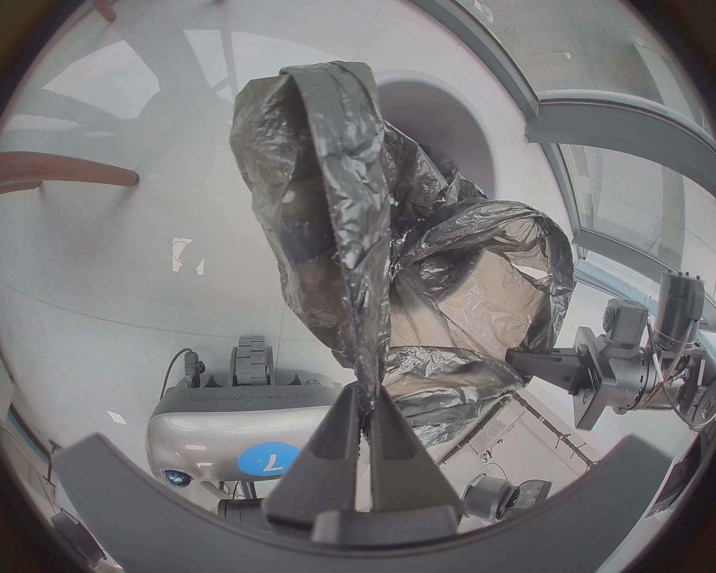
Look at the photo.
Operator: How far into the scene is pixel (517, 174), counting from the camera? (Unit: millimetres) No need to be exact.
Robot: Depth: 519mm.
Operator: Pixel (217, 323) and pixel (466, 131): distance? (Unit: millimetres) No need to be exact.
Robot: Approximately 507mm.
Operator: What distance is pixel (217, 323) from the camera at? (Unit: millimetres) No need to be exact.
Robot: Around 341mm.
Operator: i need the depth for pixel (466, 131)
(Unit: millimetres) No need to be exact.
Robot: 159mm from the camera.
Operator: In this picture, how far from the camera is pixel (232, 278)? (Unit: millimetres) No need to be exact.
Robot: The depth is 325mm.
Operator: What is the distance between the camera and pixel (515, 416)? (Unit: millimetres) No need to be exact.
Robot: About 1861mm from the camera.
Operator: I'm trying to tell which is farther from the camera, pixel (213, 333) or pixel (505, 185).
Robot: I think pixel (505, 185).
